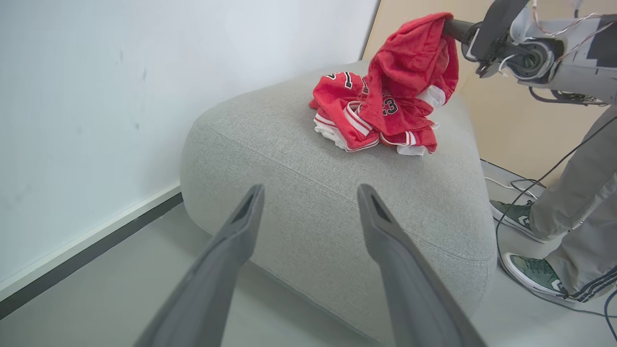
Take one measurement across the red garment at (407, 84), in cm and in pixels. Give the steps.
Real span ≈ 20.8 cm
Edges: (317, 84), (457, 84)
Apparent span = 457 - 317 = 140 px
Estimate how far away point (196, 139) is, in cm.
38.2
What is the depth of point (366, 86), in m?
0.356
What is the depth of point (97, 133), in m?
0.365
